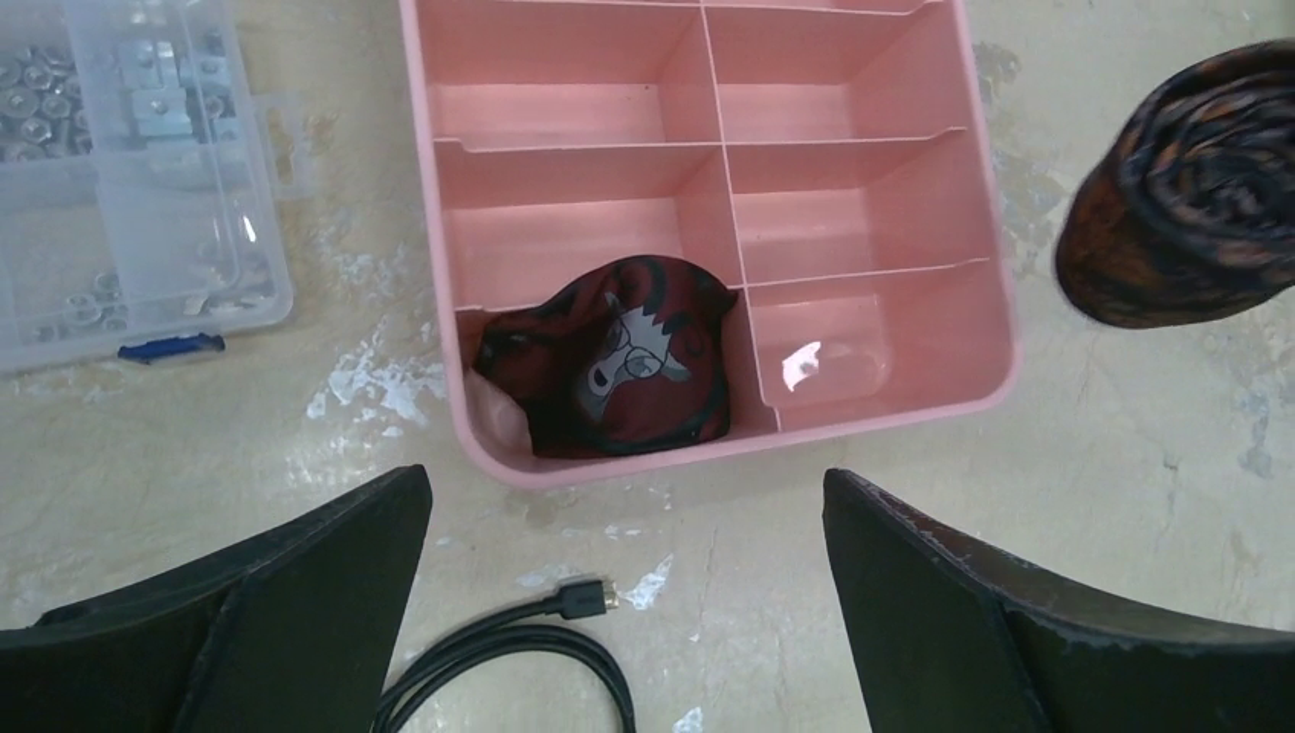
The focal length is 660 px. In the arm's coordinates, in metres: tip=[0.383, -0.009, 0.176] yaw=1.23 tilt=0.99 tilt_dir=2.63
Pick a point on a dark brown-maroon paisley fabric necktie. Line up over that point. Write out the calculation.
Dark brown-maroon paisley fabric necktie: at (1175, 251)
Spot straight below the gripper: (570, 469)
Offset right in the picture: about 0.136 m
Offset up in the picture: about 0.058 m
Picture right, in the arm's axes = (cos(yaw), sin(yaw)) = (cos(1.23), sin(1.23)) = (0.334, 0.942)
Picture up, in the arm's axes = (-sin(yaw), cos(yaw)) = (-0.942, 0.334)
Move = offset right * picture right + offset up * picture up = 0.136 * (0.334, 0.942) + 0.058 * (-0.942, 0.334) = (-0.009, 0.147) m
Target = tip + move = (0.383, -0.009) + (-0.009, 0.147) = (0.374, 0.138) m
Length of the move = sqrt((-0.009)^2 + 0.147^2) = 0.147 m
Lined up to begin with (within 0.02 m)? 0.147 >= 0.02, so no
